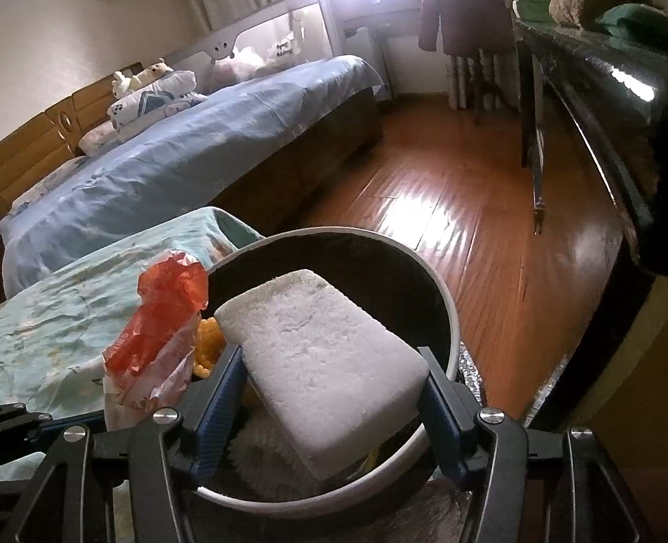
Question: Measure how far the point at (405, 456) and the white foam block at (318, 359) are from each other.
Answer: approximately 2.4 inches

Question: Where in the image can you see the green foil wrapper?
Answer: There isn't a green foil wrapper in this view.

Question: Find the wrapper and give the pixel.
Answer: (163, 327)

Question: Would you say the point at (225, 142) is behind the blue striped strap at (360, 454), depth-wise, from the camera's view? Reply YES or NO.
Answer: I'd need a view that shows the blue striped strap, and this one doesn't.

